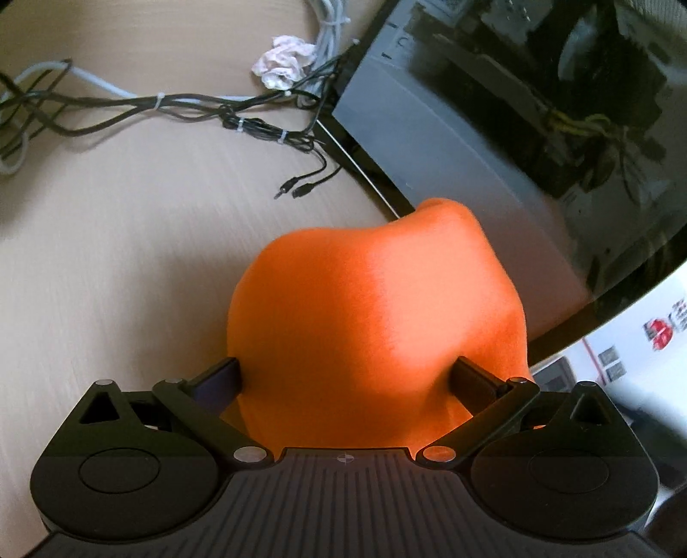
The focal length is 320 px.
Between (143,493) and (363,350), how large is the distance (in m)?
0.076

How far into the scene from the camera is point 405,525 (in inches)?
1.61

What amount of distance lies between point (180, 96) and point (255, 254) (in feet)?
0.687

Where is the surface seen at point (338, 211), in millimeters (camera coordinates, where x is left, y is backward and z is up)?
(3, -306, 71)

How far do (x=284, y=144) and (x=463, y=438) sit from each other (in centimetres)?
33.6

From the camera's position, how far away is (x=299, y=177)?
0.998ft

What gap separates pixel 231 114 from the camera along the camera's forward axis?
29.1cm

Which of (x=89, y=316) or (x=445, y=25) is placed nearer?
(x=89, y=316)

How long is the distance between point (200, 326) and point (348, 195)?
0.210 meters

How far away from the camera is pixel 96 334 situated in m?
0.145

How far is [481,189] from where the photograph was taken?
253mm

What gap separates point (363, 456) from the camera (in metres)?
0.061

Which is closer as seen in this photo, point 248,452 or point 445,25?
point 248,452

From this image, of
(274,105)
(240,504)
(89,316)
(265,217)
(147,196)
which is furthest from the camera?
(274,105)

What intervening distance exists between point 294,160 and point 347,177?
6.3 cm

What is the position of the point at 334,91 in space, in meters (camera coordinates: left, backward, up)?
(0.009, -0.329, 0.230)

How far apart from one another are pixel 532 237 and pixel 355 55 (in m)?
0.271

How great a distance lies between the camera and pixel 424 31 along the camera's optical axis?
25.1cm

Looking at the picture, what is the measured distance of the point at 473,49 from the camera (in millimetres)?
226

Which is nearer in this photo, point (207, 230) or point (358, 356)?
point (358, 356)

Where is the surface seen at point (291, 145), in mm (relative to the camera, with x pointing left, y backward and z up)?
(56, -329, 156)

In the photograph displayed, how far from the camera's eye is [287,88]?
0.319m

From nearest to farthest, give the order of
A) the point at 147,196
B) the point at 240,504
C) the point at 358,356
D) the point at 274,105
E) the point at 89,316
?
the point at 240,504 < the point at 358,356 < the point at 89,316 < the point at 147,196 < the point at 274,105
